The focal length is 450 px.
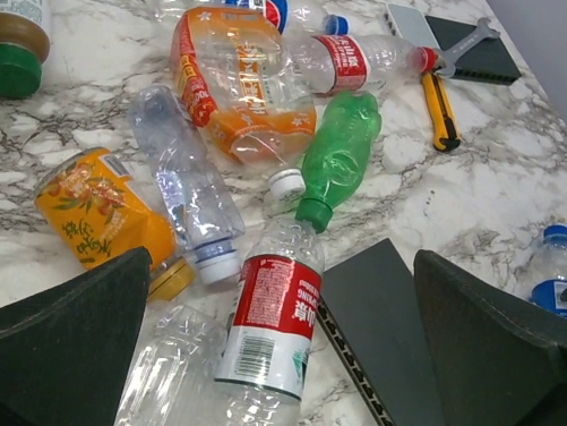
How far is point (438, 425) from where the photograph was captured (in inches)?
14.05

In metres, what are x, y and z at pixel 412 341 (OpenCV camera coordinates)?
(0.112, 0.111, 0.382)

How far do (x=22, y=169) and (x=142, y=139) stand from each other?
9.2cm

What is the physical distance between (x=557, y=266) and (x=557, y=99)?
0.37 metres

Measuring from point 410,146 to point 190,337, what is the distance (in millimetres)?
360

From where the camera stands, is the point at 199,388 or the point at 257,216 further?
the point at 257,216

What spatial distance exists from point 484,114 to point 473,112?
0.02 m

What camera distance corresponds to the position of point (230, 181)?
41.4cm

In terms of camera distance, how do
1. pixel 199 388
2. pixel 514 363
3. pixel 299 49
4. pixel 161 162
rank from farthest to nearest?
1. pixel 299 49
2. pixel 161 162
3. pixel 199 388
4. pixel 514 363

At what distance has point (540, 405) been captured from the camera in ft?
0.23

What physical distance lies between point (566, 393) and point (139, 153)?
0.38 meters

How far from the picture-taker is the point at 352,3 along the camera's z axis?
628mm

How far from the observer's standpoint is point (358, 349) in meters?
0.36

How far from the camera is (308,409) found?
0.35 meters

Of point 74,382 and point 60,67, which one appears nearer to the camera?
point 74,382

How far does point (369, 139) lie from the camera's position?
43.9cm

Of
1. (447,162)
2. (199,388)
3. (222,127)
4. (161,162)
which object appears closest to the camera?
(199,388)

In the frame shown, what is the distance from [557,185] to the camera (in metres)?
0.62

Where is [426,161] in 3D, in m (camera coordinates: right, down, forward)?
(0.175, -0.063, 0.535)

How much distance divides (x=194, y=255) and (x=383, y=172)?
9.82 inches

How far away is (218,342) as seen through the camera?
1.008 ft

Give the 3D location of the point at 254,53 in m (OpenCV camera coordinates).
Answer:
(-0.028, -0.151, 0.420)
